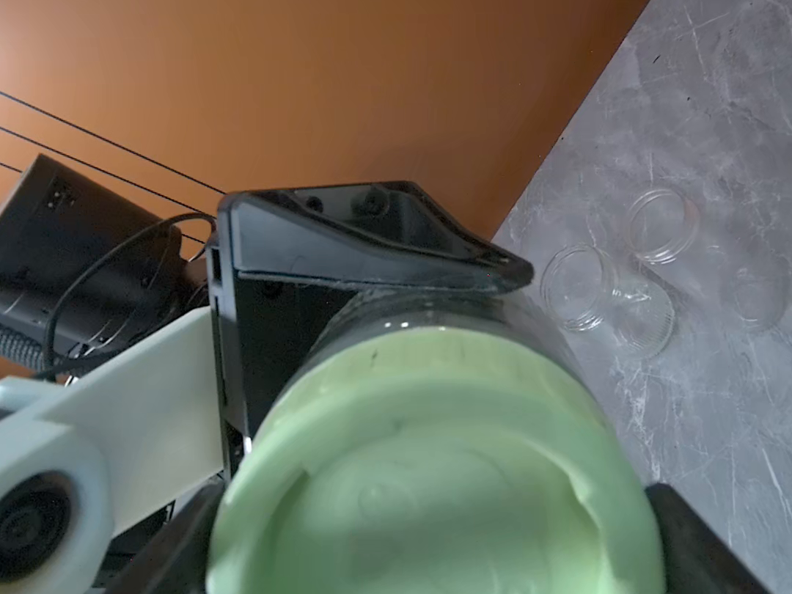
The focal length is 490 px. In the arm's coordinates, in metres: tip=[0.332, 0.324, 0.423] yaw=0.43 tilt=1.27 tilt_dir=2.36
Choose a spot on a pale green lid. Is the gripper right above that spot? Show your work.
Pale green lid: pixel (434, 534)
Spot straight below the gripper: (440, 513)
Error right in the image ≈ 0.005 m
Error up in the image ≈ -0.004 m
Image right, in the arm's axes = (cos(yaw), sin(yaw)) = (cos(0.43), sin(0.43)) = (0.909, 0.417)
Image up, in the arm's axes = (-sin(yaw), cos(yaw)) = (-0.417, 0.909)
Move = error right · image right + error up · image up = 0.005 · (0.909, 0.417) + (-0.004) · (-0.417, 0.909) = (0.006, -0.002) m
New position = tip + move = (0.332, 0.324) + (0.006, -0.002) = (0.338, 0.322) m
Distance to move = √(0.006² + (-0.002)²) = 0.006 m
Lined up (within 0.02 m)? 0.006 < 0.02, so yes
